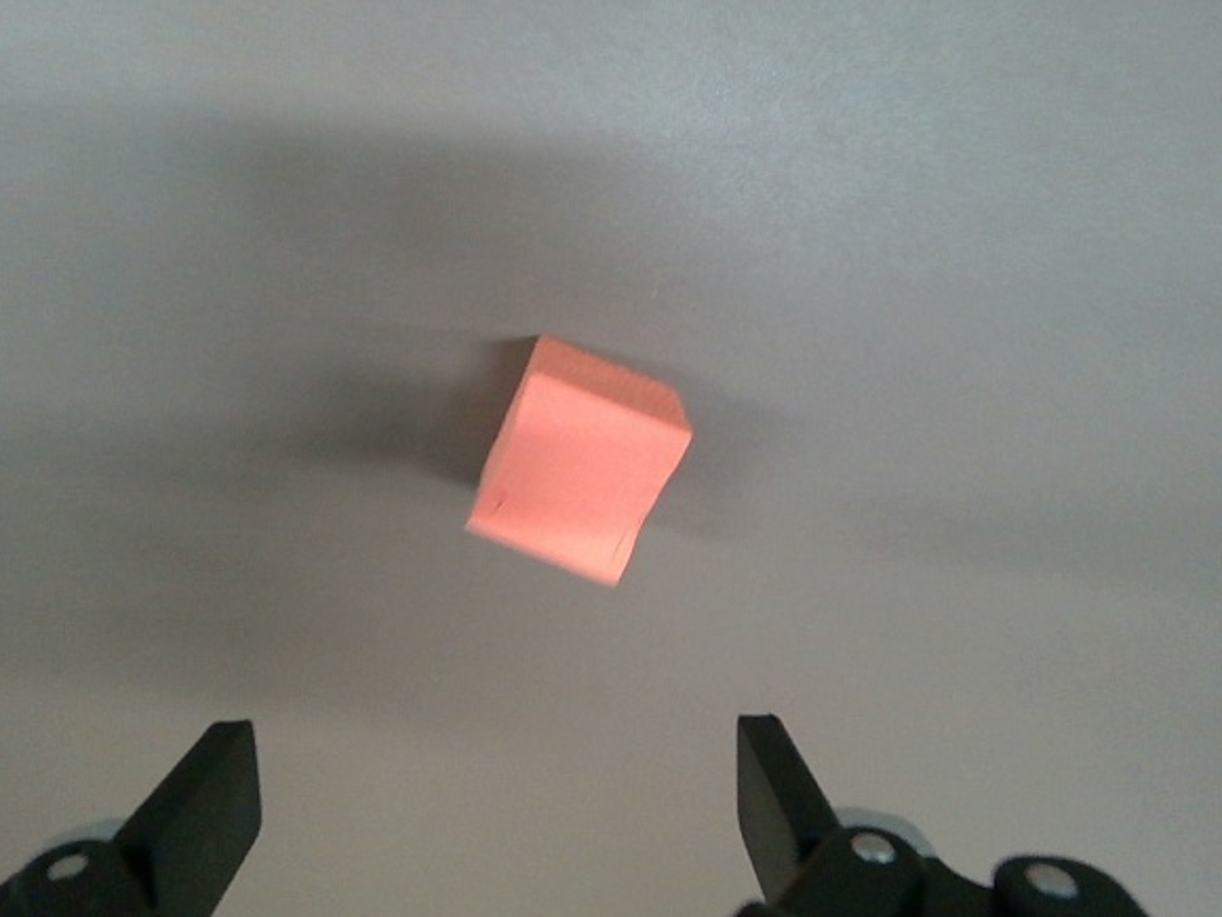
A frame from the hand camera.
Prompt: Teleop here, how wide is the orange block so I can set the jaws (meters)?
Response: 0.062 m

